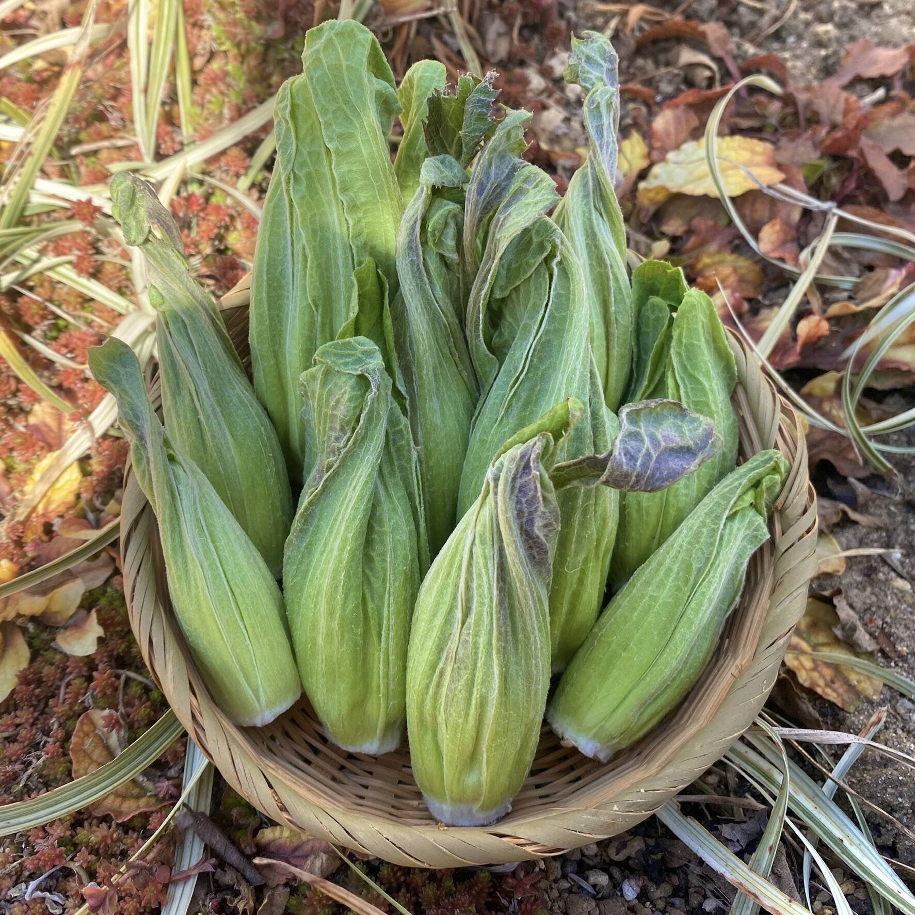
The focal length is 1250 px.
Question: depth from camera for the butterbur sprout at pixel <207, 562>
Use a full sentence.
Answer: In this image, the depth of the butterbur sprout at pixel <207, 562> is roughly 40.2 cm.

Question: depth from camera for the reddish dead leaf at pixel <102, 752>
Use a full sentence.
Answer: In this image, the depth of the reddish dead leaf at pixel <102, 752> is roughly 45.7 cm.

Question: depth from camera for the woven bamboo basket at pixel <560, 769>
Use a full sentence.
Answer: In this image, the depth of the woven bamboo basket at pixel <560, 769> is roughly 43.5 cm.

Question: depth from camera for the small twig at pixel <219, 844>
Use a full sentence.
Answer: In this image, the depth of the small twig at pixel <219, 844> is roughly 44.1 cm.

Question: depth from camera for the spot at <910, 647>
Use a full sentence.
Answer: In this image, the depth of the spot at <910, 647> is roughly 49.8 cm.

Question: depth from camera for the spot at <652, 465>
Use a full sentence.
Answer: In this image, the depth of the spot at <652, 465> is roughly 35.4 cm.

